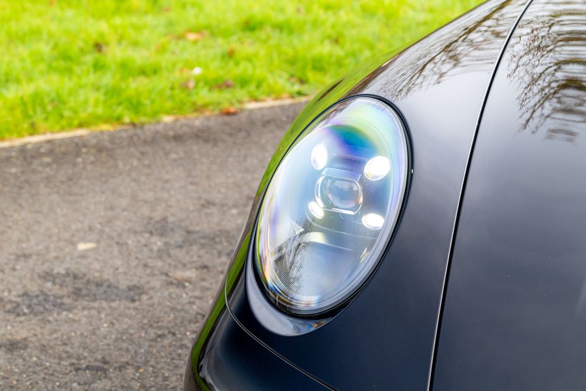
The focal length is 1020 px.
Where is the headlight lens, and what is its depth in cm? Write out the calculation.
Location: (331, 206)
Edge pixels: (286, 309), (378, 100)
Size in the image = √((378 − 286)² + (309 − 100)²) = 228 px
Actual size ≈ 30.0 cm
Depth = focal length × actual size / size in the image = 1020 × 30.0 / 228 = 134.2 cm
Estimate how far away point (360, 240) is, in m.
1.29
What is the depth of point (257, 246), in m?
1.37
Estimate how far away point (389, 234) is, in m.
1.27
